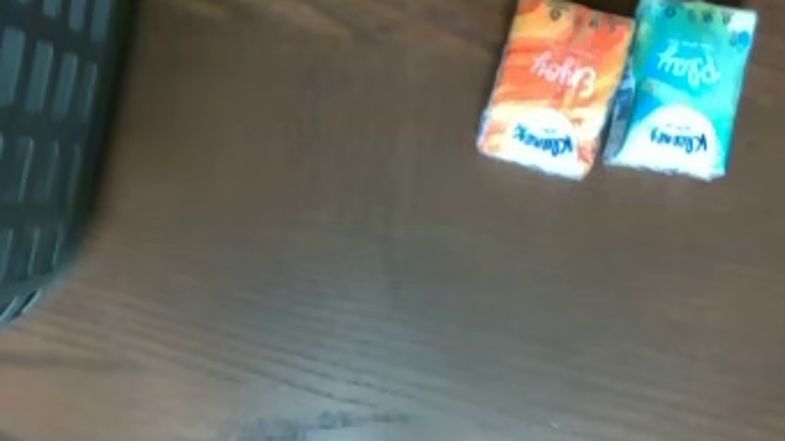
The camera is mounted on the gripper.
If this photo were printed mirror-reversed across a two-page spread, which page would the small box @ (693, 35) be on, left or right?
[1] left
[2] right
1
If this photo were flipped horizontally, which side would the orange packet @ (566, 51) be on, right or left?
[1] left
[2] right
1
